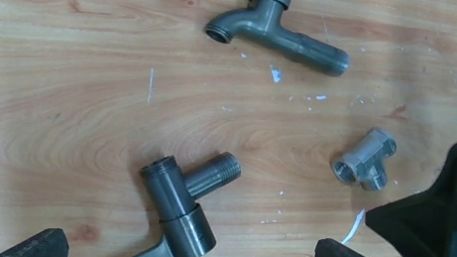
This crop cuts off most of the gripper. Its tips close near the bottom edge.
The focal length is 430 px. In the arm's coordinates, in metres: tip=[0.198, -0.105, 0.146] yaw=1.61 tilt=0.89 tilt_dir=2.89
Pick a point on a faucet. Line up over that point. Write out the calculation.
Faucet: pixel (252, 22)
Where the gripper would land: (121, 213)
Error right in the picture ≈ 0.081 m
Error up in the picture ≈ 0.126 m
Picture right, in the arm's axes = (cos(yaw), sin(yaw)) = (cos(1.61), sin(1.61)) = (-0.039, 0.999)
Picture up, in the arm's axes = (-sin(yaw), cos(yaw)) = (-0.999, -0.039)
Move = error right · picture right + error up · picture up = 0.081 · (-0.039, 0.999) + 0.126 · (-0.999, -0.039) = (-0.129, 0.076) m
Target = tip + move = (0.198, -0.105) + (-0.129, 0.076) = (0.069, -0.029) m
Distance to move = √((-0.129)² + 0.076²) = 0.150 m
Lined up already (within 0.02 m)? 0.150 ≥ 0.02, so no
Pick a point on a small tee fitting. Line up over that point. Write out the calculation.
Small tee fitting: pixel (357, 168)
Where the gripper would land: (121, 213)
Error right in the picture ≈ 0.170 m
Error up in the picture ≈ 0.032 m
Picture right, in the arm's axes = (cos(yaw), sin(yaw)) = (cos(1.61), sin(1.61)) = (-0.039, 0.999)
Picture up, in the arm's axes = (-sin(yaw), cos(yaw)) = (-0.999, -0.039)
Move = error right · picture right + error up · picture up = 0.170 · (-0.039, 0.999) + 0.032 · (-0.999, -0.039) = (-0.039, 0.169) m
Target = tip + move = (0.198, -0.105) + (-0.039, 0.169) = (0.159, 0.064) m
Distance to move = √((-0.039)² + 0.169²) = 0.173 m
Lined up already (within 0.02 m)? 0.173 ≥ 0.02, so no
